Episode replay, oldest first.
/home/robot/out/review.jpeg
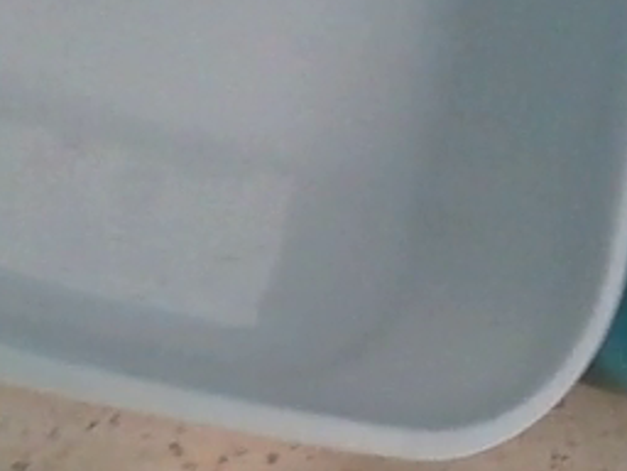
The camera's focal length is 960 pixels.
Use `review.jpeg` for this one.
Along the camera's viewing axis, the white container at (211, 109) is 21.9 centimeters out.
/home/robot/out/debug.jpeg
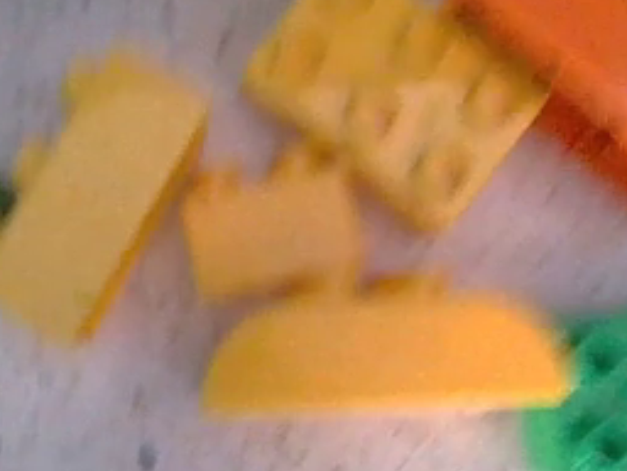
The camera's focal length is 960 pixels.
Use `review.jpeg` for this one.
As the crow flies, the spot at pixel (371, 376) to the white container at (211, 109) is 7.0 centimeters.
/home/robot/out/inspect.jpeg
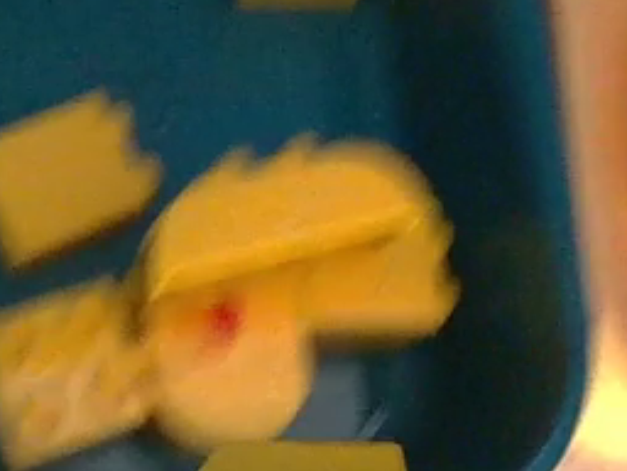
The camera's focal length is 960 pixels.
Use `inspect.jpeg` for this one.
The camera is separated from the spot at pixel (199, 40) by 28.4 centimeters.
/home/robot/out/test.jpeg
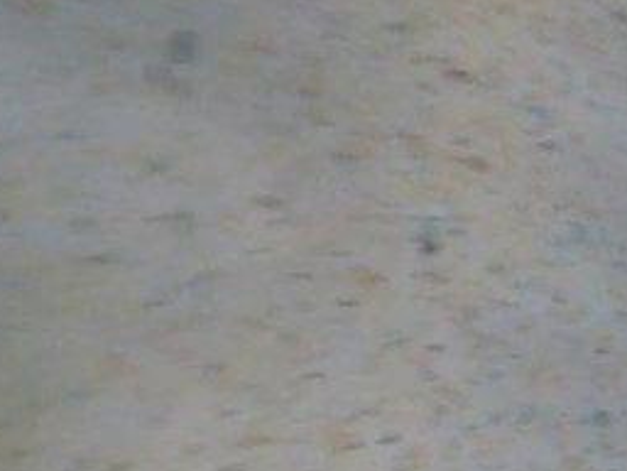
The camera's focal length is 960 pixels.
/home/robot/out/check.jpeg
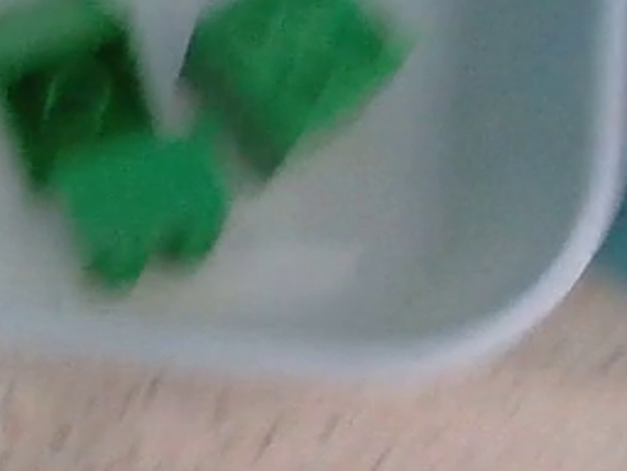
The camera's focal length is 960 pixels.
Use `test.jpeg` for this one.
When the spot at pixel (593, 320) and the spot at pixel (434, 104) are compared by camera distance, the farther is the spot at pixel (593, 320).
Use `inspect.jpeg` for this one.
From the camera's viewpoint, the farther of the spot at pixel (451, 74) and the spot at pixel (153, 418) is the spot at pixel (451, 74).
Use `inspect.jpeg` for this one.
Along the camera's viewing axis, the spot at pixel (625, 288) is 30.7 centimeters out.
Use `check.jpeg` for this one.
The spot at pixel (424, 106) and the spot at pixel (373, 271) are 4.3 centimeters apart.
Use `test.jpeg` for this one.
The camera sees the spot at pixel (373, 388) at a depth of 18.4 centimeters.
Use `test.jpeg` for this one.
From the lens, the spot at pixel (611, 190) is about 22.8 centimeters away.
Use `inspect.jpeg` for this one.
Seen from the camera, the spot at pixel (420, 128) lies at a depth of 28.6 centimeters.
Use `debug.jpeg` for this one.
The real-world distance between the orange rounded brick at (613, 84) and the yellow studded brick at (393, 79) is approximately 3.8 centimeters.
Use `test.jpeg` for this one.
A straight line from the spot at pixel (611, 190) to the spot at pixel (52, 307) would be 13.9 centimeters long.
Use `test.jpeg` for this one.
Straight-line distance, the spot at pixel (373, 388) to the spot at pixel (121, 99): 7.4 centimeters.
